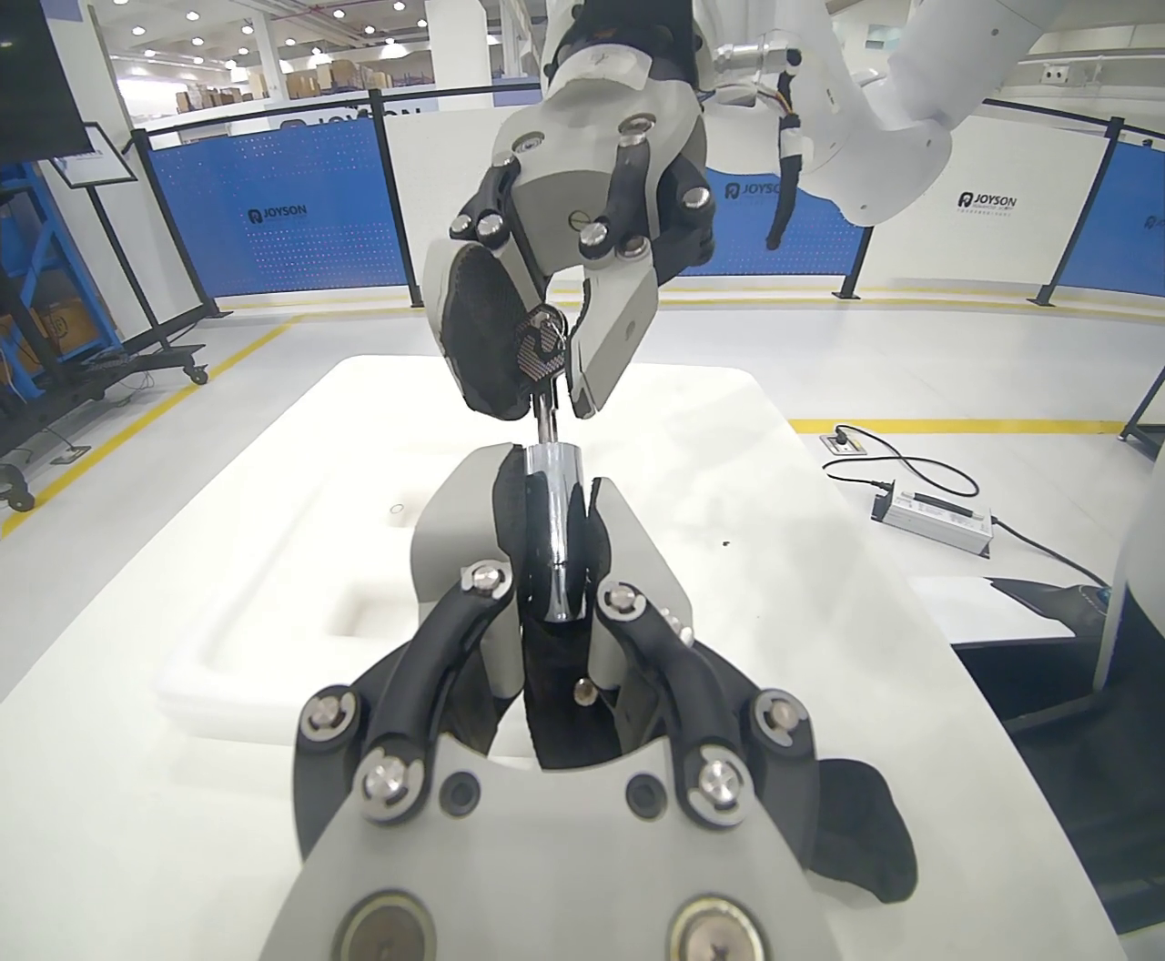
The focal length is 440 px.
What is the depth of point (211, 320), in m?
2.936
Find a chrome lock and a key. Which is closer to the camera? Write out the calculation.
Chrome lock: at (552, 528), depth: about 11.1 cm
Key: at (543, 347), depth: about 13.6 cm
Depths: 11.1 < 13.6
Closer: chrome lock
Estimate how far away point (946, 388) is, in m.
1.836
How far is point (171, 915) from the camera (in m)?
0.161
